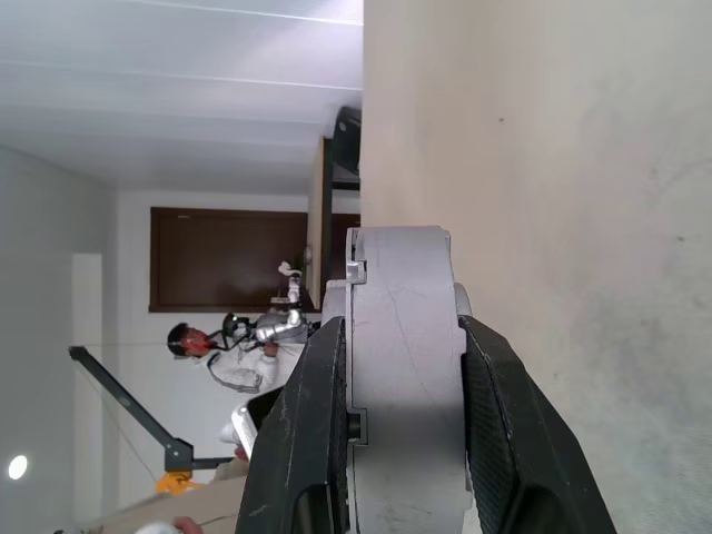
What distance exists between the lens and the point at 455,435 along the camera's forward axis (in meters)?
0.08

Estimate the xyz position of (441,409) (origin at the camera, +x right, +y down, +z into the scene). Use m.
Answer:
(0.017, 0.026, 0.081)

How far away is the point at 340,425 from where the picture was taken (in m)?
0.07

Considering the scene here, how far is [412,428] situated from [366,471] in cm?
1.2

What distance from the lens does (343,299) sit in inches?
3.67

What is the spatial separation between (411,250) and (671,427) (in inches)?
5.05

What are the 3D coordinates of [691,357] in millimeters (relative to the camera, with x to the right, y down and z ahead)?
(114, 31, 146)

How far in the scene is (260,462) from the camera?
65mm

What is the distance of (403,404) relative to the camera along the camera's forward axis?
0.266 feet

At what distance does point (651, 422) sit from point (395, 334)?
135 mm

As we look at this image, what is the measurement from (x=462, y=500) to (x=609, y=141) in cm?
16.7

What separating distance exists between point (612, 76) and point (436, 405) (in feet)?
0.57

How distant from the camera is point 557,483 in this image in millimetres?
61

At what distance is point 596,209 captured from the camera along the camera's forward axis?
192 mm

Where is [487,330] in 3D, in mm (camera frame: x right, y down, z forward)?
(27, 13, 86)

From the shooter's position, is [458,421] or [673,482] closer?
[458,421]

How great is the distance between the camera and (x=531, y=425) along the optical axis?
67mm

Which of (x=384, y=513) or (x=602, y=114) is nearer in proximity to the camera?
(x=384, y=513)

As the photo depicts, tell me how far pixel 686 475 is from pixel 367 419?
0.14 metres

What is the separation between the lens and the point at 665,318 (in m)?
0.16
